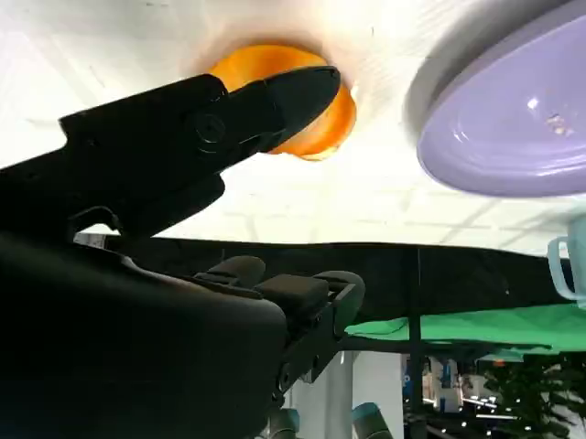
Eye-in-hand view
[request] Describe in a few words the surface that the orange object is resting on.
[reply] A white tabletop
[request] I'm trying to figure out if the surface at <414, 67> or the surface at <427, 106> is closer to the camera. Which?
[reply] surface at <414, 67>
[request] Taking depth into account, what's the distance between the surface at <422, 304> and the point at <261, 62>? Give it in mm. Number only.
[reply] 717
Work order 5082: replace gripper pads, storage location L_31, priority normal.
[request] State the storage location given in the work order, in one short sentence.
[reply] The storage location is L_31.
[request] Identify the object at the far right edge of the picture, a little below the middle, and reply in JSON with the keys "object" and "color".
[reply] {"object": "mug", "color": "light blue"}
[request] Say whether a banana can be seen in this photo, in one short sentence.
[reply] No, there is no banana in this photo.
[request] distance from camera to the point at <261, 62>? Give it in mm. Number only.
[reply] 181
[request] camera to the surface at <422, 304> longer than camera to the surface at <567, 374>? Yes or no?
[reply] no
